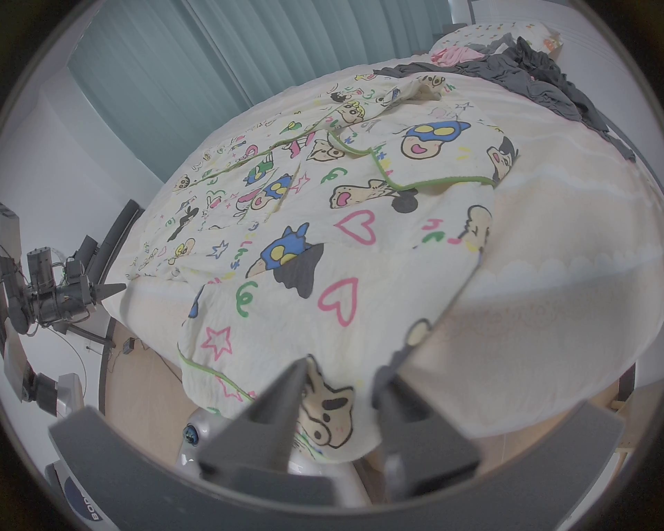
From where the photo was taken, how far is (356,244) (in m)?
0.099

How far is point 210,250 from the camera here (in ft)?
0.498

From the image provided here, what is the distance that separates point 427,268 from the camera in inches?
3.13

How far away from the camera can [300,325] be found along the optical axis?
0.089 m

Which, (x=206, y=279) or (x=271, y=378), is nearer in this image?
(x=271, y=378)

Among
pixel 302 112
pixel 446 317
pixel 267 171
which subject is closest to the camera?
pixel 446 317

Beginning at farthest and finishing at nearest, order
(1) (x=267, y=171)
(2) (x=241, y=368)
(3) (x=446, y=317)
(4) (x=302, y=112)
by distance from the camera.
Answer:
(4) (x=302, y=112) > (1) (x=267, y=171) > (2) (x=241, y=368) > (3) (x=446, y=317)

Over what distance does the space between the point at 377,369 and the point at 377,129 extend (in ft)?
0.684

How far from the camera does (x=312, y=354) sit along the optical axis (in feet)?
0.267

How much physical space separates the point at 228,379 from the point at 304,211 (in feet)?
0.421

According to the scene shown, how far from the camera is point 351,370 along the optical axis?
0.240 ft

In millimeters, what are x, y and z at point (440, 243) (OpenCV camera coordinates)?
(56, -12, 83)

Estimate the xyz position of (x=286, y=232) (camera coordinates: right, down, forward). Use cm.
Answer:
(-3.1, -2.3, 12.2)

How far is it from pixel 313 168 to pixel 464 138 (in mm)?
124

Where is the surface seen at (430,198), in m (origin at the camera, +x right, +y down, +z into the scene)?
(0.060, -0.041, 0.097)

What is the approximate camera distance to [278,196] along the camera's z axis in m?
0.154

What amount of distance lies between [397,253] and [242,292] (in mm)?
99

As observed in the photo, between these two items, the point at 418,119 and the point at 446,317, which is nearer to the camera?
the point at 446,317

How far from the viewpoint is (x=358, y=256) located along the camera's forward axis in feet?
0.314

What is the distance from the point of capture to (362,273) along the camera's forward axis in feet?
0.297

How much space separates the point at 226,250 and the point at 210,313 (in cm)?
5.6

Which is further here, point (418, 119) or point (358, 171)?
point (418, 119)

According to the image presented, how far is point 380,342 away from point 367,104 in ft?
0.930
